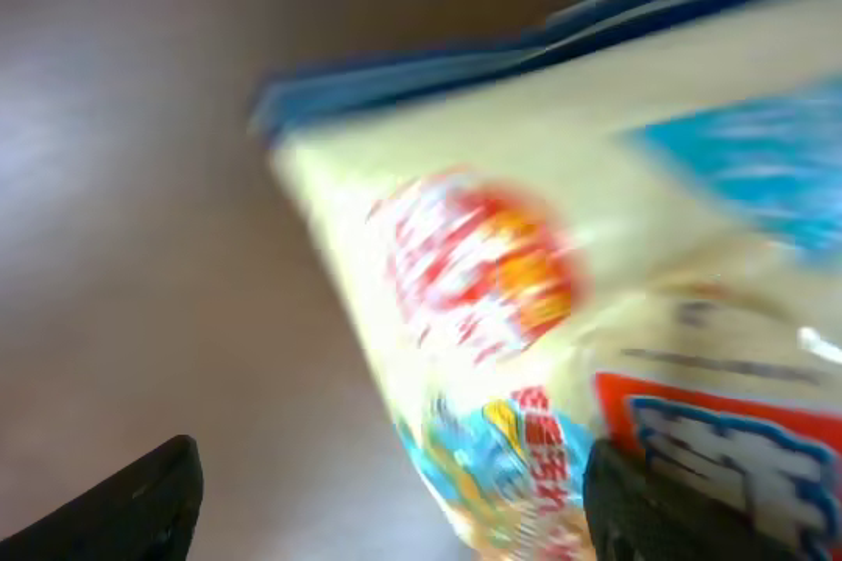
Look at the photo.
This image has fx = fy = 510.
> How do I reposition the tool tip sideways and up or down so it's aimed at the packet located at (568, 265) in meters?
Right by 0.030m, then up by 0.037m
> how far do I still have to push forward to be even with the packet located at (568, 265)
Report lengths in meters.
0.008m
